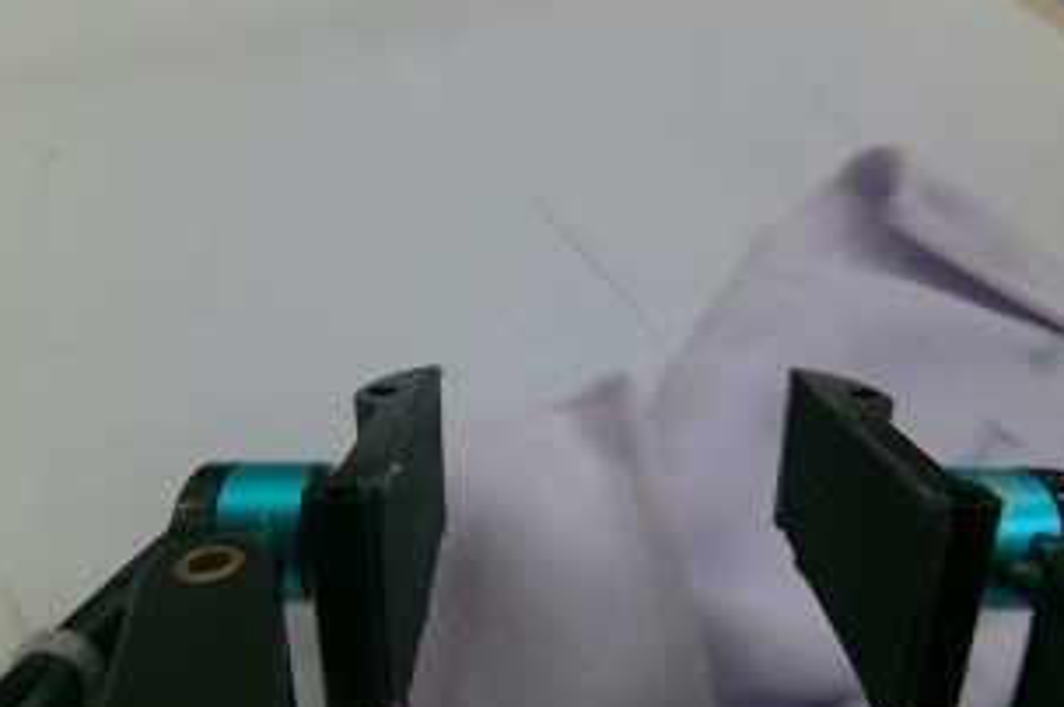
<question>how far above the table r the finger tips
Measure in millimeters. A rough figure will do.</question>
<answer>I'd estimate 48 millimeters.</answer>
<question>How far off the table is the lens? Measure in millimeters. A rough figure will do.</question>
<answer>It's 139 millimeters up.</answer>
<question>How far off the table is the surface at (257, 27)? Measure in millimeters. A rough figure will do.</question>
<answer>It's 0 millimeters up.</answer>
